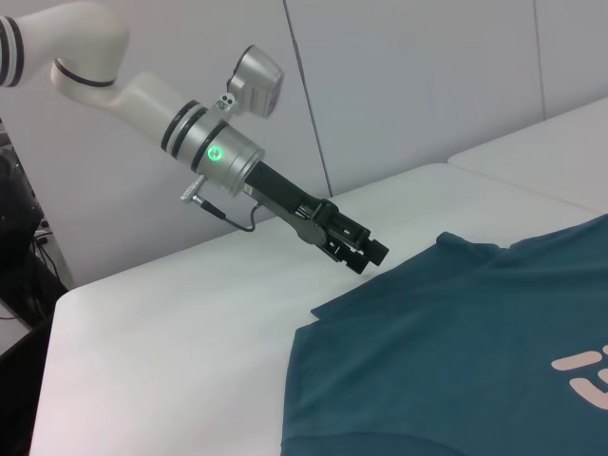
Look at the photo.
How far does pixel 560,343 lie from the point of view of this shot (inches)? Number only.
16.9

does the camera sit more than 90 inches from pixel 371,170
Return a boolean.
False

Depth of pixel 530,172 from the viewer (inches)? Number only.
31.1

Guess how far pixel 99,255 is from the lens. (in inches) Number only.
33.8

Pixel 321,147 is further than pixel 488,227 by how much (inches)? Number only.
10.1

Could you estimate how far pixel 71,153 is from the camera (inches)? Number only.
31.2

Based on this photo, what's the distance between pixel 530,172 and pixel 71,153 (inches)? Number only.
24.7

